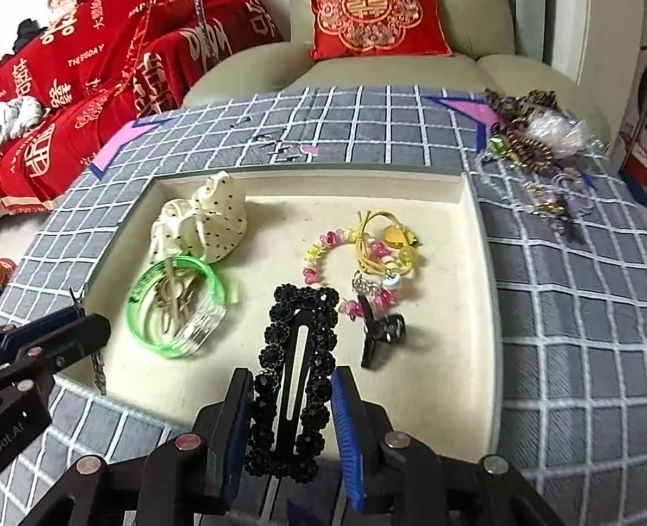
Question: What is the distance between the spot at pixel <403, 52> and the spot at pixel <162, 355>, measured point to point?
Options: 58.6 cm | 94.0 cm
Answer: 94.0 cm

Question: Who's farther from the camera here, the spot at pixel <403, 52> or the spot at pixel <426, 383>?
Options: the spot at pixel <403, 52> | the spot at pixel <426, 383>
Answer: the spot at pixel <403, 52>

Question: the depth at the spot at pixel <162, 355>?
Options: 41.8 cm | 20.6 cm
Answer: 20.6 cm

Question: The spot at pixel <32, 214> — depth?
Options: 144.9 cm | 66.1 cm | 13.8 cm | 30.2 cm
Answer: 144.9 cm

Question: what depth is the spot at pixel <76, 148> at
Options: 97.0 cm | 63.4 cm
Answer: 97.0 cm

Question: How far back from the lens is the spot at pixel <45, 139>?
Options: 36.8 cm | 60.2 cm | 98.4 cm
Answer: 98.4 cm

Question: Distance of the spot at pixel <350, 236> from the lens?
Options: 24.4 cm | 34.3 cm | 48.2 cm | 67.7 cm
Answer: 24.4 cm

